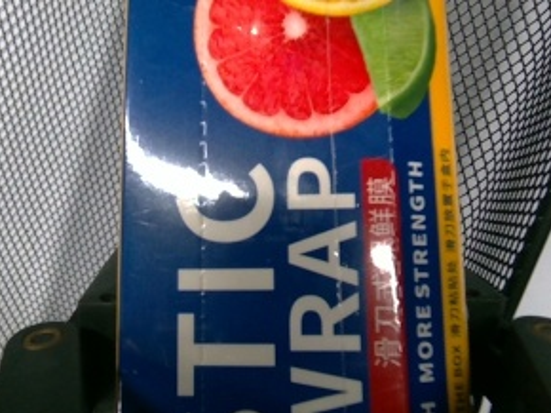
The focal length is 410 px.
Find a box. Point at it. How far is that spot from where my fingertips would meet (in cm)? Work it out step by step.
Where the fingertips would meet: at (269, 252), depth ≈ 11.2 cm
Box: at (282, 248), depth ≈ 7.0 cm
Ahead = object depth - fingertip depth = 7.0 - 11.2 = -4.2 cm
Right of the fingertips ≈ -0.1 cm
Down from the fingertips ≈ -0.3 cm
Distance = √(ahead² + right² + down²) = √((-4.2)² + (-0.1)² + (-0.3)²) = 4.2 cm
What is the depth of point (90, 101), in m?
0.190
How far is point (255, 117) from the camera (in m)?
0.072
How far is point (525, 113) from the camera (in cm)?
12.1
